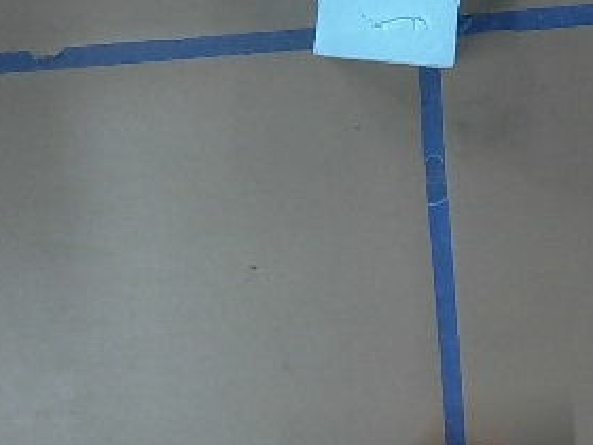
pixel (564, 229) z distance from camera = 46.9 cm.
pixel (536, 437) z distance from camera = 48.6 cm.
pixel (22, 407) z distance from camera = 51.8 cm.
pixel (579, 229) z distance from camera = 46.8 cm.
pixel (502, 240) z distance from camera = 47.4 cm.
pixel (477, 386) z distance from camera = 48.6 cm.
